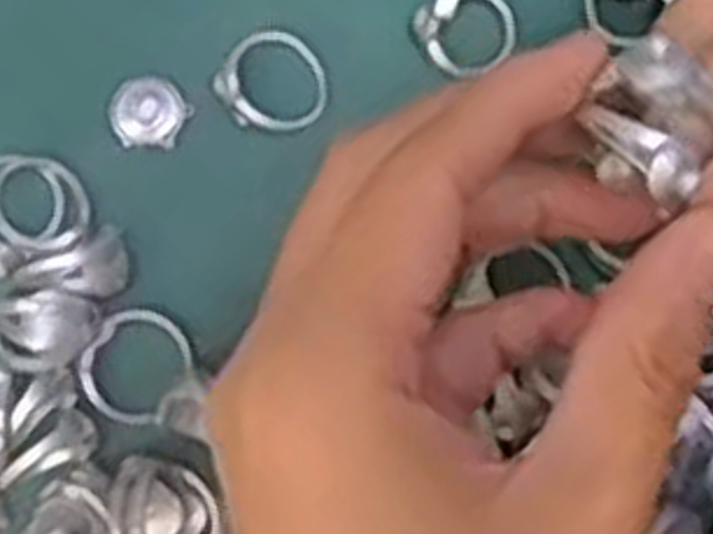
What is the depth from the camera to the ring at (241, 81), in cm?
35.5
